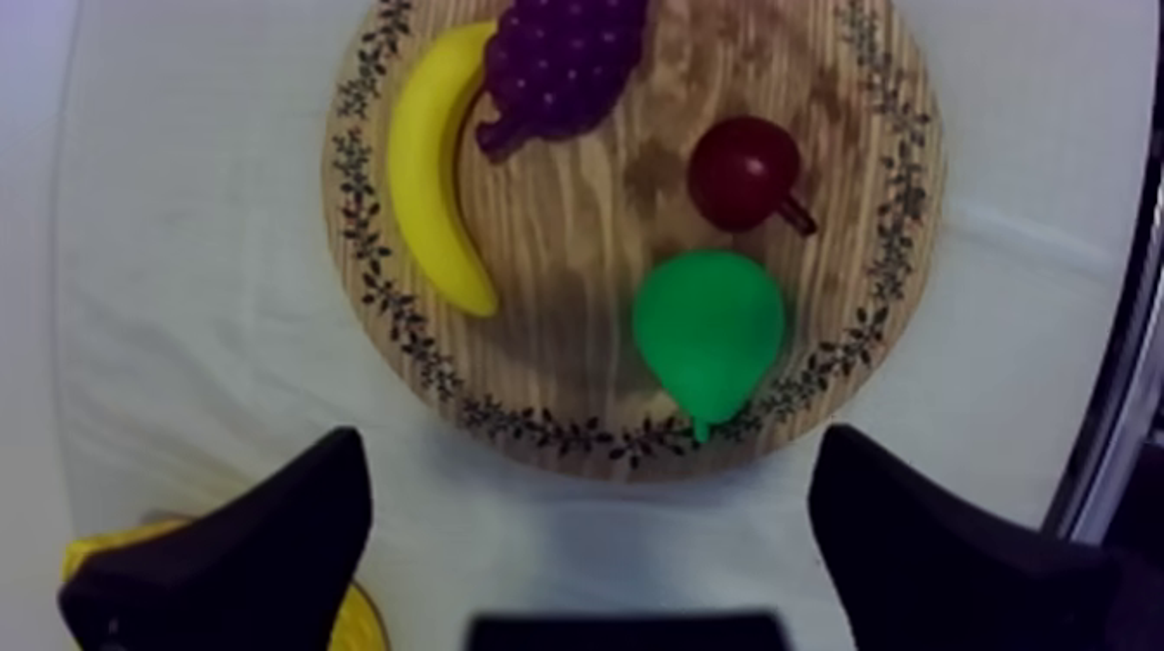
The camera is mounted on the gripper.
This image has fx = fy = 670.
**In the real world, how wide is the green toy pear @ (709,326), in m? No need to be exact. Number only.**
0.07

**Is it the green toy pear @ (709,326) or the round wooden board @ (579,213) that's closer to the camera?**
green toy pear

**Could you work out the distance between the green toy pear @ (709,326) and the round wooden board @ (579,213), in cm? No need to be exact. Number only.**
10

